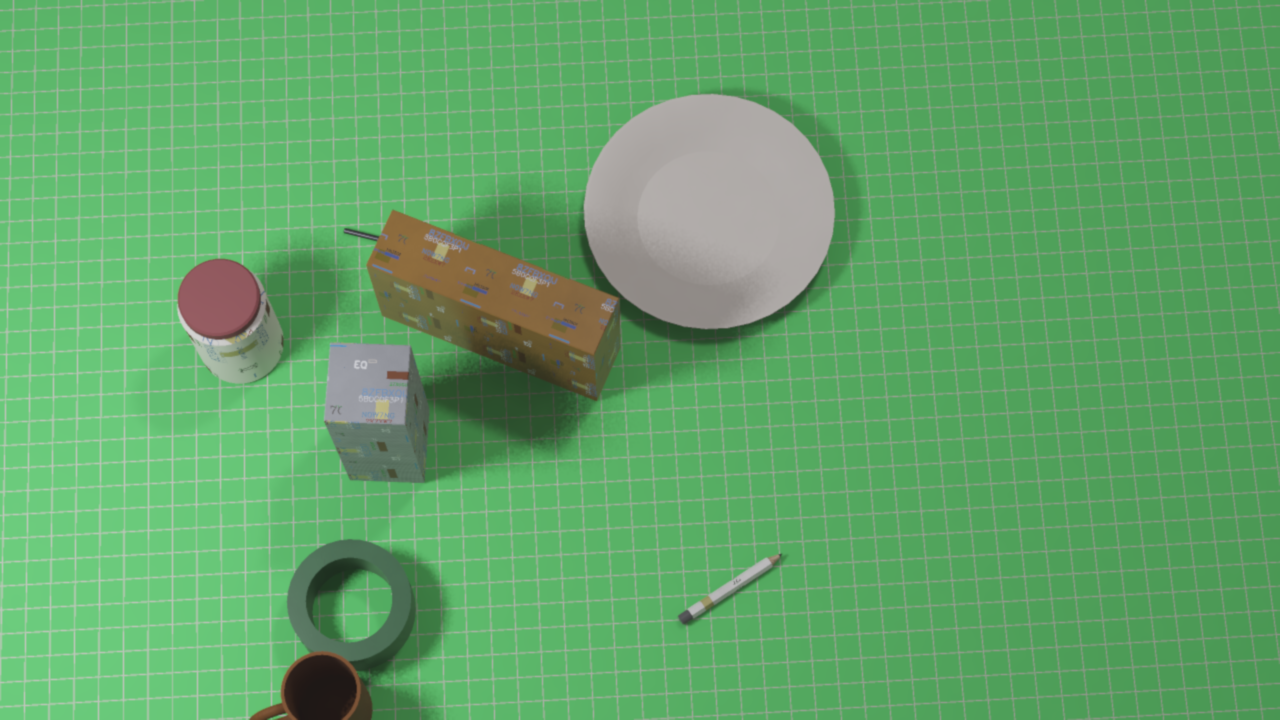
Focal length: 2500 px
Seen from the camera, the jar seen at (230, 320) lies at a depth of 2.2 m.
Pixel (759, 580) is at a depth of 2.3 m.
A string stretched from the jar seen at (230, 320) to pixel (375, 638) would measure 0.3 m.
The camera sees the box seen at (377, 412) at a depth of 2.1 m.
